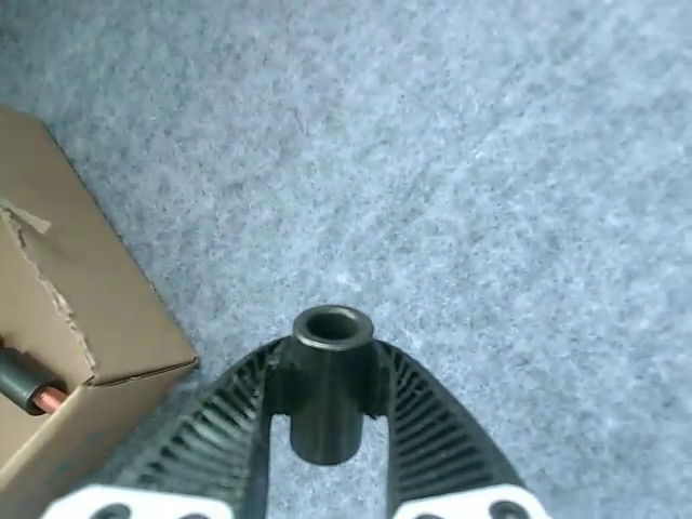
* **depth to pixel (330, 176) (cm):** 18.0
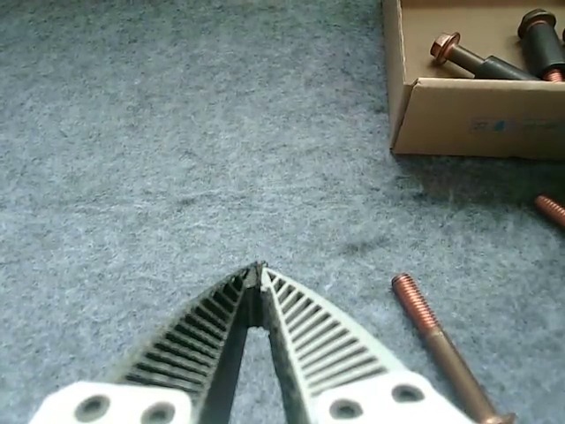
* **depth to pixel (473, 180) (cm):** 21.1
